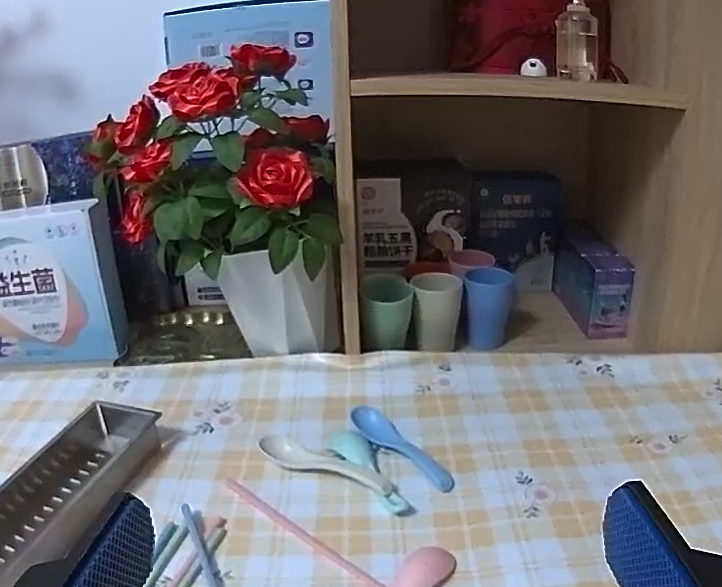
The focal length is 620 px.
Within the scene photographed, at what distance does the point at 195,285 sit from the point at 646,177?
0.746 m

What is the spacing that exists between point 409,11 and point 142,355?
692mm

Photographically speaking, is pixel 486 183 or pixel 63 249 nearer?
pixel 63 249

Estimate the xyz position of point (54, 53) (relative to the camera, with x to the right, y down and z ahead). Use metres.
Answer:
(-0.563, -0.450, 0.980)

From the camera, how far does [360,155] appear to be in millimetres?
1032

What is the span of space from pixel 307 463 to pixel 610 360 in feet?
1.440

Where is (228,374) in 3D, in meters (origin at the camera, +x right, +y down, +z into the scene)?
(-0.170, 0.103, 0.777)

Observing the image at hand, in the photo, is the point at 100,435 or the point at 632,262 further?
the point at 632,262

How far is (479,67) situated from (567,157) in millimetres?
276

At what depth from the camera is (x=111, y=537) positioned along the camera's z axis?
9.4 centimetres

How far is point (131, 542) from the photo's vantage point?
101 mm

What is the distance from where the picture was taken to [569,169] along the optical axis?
1.040 meters

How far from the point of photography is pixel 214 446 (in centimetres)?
64.0

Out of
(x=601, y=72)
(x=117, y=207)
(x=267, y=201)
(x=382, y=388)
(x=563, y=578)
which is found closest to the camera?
(x=563, y=578)

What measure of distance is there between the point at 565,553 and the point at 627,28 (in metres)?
0.725

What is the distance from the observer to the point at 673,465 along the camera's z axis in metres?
0.568

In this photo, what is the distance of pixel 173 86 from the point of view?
67.2 cm

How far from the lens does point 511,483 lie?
563 mm

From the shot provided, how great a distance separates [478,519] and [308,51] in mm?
731

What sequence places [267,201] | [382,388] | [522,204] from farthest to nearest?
[522,204] → [382,388] → [267,201]

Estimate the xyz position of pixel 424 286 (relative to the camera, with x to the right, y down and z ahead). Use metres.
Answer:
(0.089, -0.010, 0.866)

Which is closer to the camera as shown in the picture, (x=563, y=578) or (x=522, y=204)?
(x=563, y=578)

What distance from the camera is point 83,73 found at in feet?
3.277
